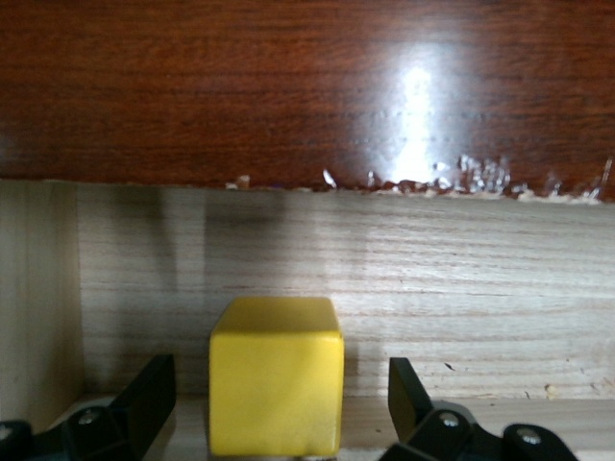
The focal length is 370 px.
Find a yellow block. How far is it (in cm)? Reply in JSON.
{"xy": [276, 348], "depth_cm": 13.4}
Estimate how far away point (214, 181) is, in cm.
9.0
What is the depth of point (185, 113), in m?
0.089
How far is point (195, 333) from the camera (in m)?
0.179
